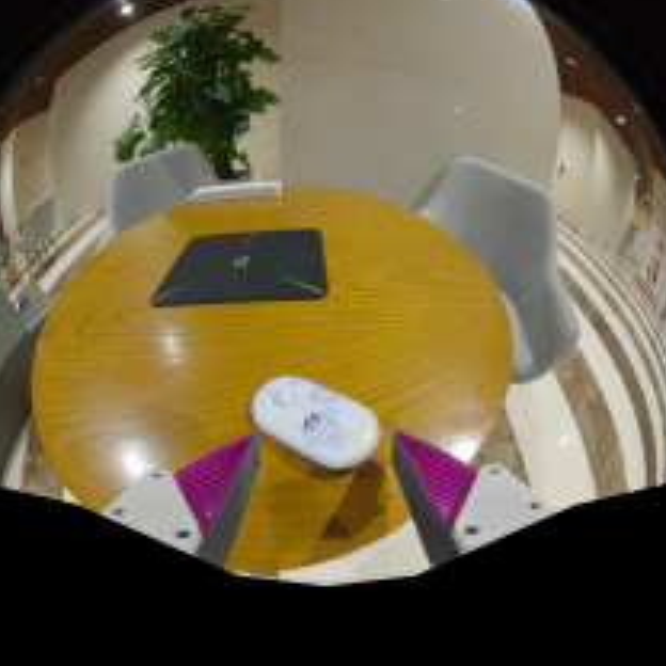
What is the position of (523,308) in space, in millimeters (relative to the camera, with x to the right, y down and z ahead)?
(718, -90, 874)

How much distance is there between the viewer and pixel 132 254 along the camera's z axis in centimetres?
43.4

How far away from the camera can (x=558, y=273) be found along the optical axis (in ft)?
2.525

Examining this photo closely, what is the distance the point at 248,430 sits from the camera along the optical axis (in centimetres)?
22.5

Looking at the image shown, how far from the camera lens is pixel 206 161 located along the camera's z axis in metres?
1.059

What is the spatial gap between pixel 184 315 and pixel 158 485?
0.279 m

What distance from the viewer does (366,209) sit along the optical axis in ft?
1.902

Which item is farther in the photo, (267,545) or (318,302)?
(318,302)

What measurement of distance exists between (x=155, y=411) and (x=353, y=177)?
44.33 inches

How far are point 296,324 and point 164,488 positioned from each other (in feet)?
0.805

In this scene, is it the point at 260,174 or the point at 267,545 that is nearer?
the point at 267,545

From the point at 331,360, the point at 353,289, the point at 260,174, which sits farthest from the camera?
the point at 260,174

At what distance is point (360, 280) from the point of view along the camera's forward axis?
1.255 ft

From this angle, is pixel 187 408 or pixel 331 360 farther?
pixel 331 360

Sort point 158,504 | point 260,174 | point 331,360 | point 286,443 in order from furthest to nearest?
point 260,174 → point 331,360 → point 286,443 → point 158,504

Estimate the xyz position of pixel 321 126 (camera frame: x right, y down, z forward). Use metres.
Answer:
(-0.039, -0.809, 0.877)

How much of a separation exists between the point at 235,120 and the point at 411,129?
942mm

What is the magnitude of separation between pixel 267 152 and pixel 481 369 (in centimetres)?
418.3

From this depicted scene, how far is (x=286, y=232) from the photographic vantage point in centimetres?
47.6

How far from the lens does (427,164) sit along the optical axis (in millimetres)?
1008

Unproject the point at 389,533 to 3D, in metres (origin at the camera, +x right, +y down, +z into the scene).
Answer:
(0.043, 0.151, 0.168)

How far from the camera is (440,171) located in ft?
3.373

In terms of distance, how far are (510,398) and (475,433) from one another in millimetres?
1278
